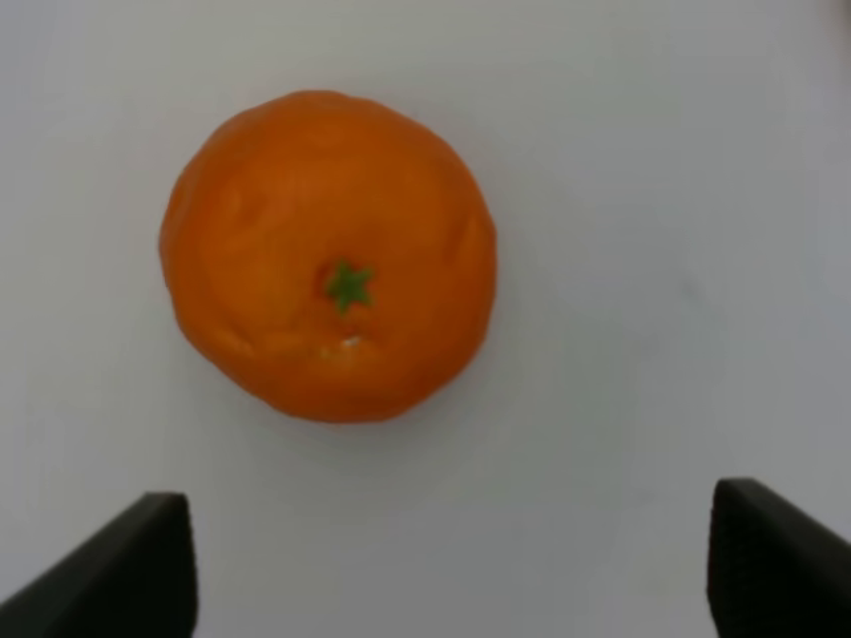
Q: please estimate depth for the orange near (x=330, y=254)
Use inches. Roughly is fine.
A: It's roughly 6 in from the lens.
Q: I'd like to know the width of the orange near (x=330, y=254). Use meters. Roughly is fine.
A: 0.07 m wide.
